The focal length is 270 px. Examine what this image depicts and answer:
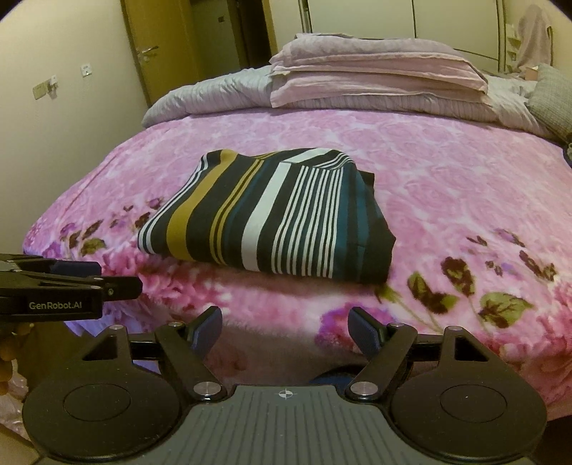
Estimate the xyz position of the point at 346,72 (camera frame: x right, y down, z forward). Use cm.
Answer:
(19.6, -57.5, 71.8)

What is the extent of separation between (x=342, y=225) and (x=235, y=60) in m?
3.488

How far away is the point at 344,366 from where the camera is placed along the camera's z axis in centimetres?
25.6

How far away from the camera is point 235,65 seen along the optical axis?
2.783 m

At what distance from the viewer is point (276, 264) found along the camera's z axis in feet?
0.901

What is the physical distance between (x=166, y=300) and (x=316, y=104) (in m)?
0.784

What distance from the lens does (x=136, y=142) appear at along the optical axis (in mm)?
833

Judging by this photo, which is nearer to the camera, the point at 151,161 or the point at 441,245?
the point at 441,245

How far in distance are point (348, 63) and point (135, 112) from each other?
1.672 meters

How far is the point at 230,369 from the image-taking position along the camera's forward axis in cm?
31.2

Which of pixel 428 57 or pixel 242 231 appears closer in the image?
pixel 242 231

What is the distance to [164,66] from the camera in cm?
162.4

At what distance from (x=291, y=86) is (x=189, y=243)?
0.725m

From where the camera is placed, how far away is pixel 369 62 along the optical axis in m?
0.670

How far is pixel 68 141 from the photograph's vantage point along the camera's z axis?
113.8cm

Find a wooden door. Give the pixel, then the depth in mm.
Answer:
[154,54], 1484 mm

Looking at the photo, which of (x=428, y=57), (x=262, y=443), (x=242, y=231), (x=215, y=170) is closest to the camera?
(x=262, y=443)

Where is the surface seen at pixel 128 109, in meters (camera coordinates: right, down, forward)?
(-1.168, -1.031, 1.522)
